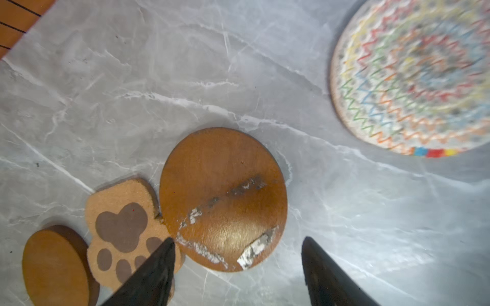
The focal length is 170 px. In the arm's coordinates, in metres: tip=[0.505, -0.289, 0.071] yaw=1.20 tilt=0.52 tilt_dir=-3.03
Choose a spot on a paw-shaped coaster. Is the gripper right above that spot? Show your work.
Paw-shaped coaster: pixel (121, 212)
Where the gripper would land: (250, 220)
Error right in the picture ≈ -0.130 m
Error up in the picture ≈ -0.007 m (measured parallel to the ground, though from here the point appears above the landing spot)
Picture right, in the arm's axes = (cos(yaw), sin(yaw)) = (cos(1.20), sin(1.20)) = (0.362, 0.932)
Picture up, in the arm's axes = (-sin(yaw), cos(yaw)) = (-0.932, 0.362)
Move = error right × picture right + error up × picture up = -0.130 × (0.362, 0.932) + (-0.007) × (-0.932, 0.362) = (-0.041, -0.124) m
Target = tip + move = (0.505, -0.289) + (-0.041, -0.124) = (0.464, -0.413) m
Length of the move = √((-0.041)² + (-0.124)²) = 0.131 m
Lined up (within 0.02 m)? 0.131 ≥ 0.02, so no
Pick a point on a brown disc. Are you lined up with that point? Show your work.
Brown disc: pixel (223, 200)
Where the gripper would land: (250, 220)
Error right in the picture ≈ -0.021 m
Error up in the picture ≈ 0.013 m
Picture right, in the arm's axes = (cos(yaw), sin(yaw)) = (cos(1.20), sin(1.20)) = (0.362, 0.932)
Picture up, in the arm's axes = (-sin(yaw), cos(yaw)) = (-0.932, 0.362)
Move = error right × picture right + error up × picture up = -0.021 × (0.362, 0.932) + 0.013 × (-0.932, 0.362) = (-0.020, -0.015) m
Target = tip + move = (0.505, -0.289) + (-0.020, -0.015) = (0.485, -0.304) m
Length of the move = √((-0.020)² + (-0.015)²) = 0.025 m
Lined up (within 0.02 m)? 0.025 ≥ 0.02, so no
